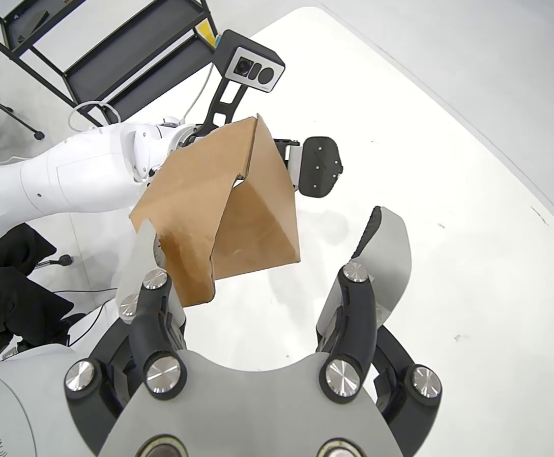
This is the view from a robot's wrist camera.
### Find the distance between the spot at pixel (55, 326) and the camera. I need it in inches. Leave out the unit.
30.9

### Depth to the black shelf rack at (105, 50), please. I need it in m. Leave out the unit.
1.017

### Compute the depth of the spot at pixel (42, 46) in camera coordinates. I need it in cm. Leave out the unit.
155.8

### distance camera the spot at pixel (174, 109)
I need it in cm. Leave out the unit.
50.5

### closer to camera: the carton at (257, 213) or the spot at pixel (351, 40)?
carton at (257, 213)

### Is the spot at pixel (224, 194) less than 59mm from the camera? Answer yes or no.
no

